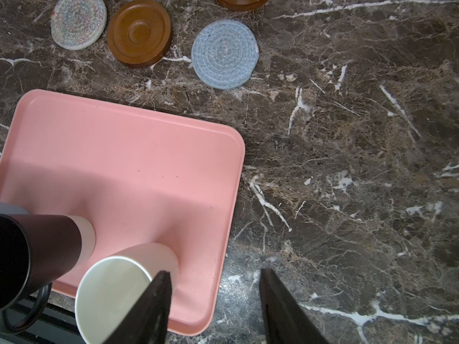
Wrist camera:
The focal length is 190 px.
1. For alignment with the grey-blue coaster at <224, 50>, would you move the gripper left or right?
right
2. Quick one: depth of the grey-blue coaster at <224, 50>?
Looks like 11.8 inches.
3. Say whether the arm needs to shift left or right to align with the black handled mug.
left
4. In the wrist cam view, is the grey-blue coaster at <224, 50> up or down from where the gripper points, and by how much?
Just 4.3 inches up.
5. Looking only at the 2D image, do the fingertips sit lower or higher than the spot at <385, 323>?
The fingertips are higher in the 2D image.
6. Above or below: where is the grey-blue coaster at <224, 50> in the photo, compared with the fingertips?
The grey-blue coaster at <224, 50> appears above the fingertips in the photo.
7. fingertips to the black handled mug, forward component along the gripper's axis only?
Around 4.6 inches to go.
